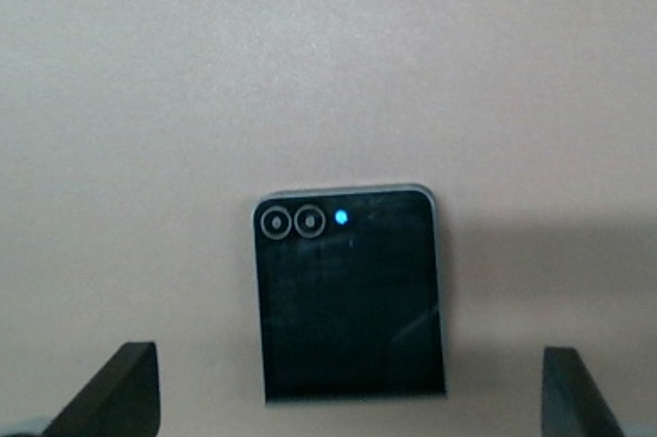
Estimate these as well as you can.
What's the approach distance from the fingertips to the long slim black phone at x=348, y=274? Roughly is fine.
~0.09 m
